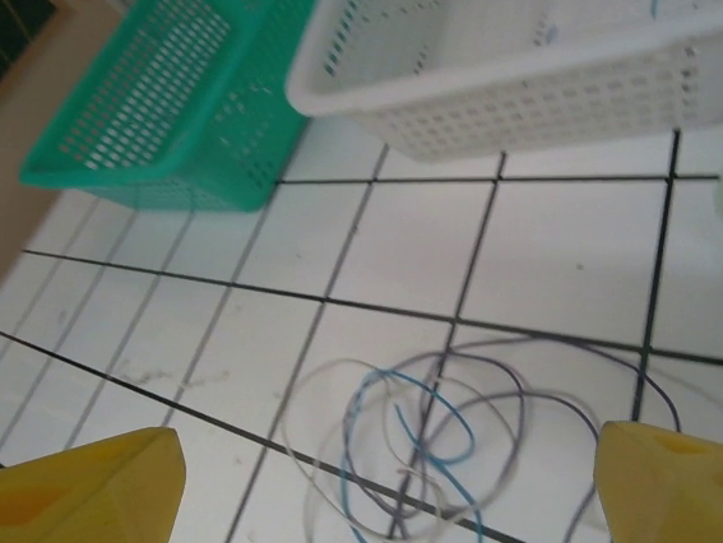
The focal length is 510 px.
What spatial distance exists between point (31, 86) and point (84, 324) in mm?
425

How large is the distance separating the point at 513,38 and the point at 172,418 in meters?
0.379

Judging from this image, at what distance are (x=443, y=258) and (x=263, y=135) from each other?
19.1 cm

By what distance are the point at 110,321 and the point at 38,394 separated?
0.096m

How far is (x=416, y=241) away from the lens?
33.5 cm

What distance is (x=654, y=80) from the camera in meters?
0.229

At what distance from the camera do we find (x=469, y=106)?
269mm

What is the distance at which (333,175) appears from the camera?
0.410 metres

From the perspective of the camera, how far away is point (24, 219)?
2.323ft

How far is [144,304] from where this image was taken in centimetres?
45.8

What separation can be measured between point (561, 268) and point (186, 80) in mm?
492

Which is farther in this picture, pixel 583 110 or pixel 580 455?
pixel 583 110

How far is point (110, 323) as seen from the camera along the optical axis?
18.56 inches

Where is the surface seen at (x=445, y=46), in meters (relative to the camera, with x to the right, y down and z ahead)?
(0.069, -0.185, 0.408)

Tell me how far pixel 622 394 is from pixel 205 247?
0.350m

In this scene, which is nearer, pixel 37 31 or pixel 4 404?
pixel 4 404

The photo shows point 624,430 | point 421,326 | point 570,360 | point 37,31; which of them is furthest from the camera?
point 37,31

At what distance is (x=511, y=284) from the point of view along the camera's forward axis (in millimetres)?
284

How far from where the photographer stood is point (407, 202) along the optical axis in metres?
0.355

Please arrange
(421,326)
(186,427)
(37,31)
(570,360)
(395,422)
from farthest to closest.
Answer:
(37,31) → (186,427) → (421,326) → (395,422) → (570,360)

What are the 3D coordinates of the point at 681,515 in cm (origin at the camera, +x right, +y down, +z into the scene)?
(4.4, 3.3, 6.7)

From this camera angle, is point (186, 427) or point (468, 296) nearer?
point (468, 296)

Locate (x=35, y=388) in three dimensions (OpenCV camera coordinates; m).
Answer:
(-0.308, 0.110, 0.483)
